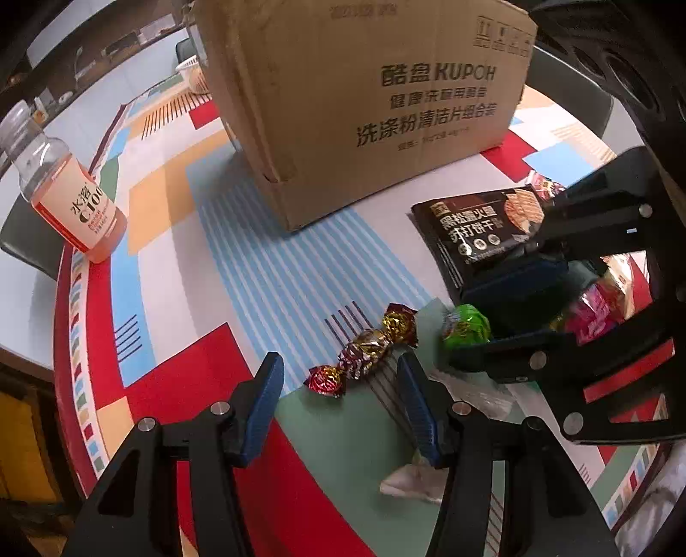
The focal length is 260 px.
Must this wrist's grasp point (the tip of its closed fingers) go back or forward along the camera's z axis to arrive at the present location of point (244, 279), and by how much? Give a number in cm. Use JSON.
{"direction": "forward", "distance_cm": 2.8}

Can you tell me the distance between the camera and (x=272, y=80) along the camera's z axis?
77 millimetres

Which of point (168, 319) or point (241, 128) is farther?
point (168, 319)

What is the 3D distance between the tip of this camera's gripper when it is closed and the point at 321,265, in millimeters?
58

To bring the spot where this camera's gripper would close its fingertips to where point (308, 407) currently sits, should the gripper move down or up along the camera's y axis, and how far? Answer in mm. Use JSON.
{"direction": "down", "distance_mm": 24}

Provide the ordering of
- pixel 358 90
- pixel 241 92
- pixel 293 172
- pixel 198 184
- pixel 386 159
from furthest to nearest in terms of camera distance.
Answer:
1. pixel 198 184
2. pixel 386 159
3. pixel 293 172
4. pixel 358 90
5. pixel 241 92

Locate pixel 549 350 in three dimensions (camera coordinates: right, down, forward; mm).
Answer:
(73, 20, 68)

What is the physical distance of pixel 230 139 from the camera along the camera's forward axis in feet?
0.749

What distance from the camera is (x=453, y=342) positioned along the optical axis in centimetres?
11.6

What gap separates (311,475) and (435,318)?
10.7cm

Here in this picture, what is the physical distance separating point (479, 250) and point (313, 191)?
10.2 cm

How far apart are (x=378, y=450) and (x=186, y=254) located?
0.180 metres

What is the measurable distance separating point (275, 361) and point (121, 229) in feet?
0.744

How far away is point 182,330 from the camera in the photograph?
14.6 centimetres

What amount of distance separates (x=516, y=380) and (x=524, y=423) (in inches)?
0.79

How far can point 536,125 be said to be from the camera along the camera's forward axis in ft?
0.772

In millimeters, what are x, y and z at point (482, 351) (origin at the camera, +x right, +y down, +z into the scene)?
(58, 25, 94)

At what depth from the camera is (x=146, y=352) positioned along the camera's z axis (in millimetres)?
140

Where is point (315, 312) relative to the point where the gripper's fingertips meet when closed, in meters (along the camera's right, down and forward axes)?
(-0.013, -0.023, 0.015)

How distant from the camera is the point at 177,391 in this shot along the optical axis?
129 millimetres

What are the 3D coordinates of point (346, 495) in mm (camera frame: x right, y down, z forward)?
(3, 101, 102)

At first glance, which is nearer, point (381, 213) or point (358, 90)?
point (358, 90)

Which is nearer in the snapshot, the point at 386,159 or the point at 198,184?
the point at 386,159

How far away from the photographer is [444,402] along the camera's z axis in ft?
0.262

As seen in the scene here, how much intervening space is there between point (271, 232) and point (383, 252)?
0.250 ft

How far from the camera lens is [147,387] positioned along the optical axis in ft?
0.426

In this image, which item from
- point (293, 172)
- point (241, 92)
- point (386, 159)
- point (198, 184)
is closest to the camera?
point (241, 92)
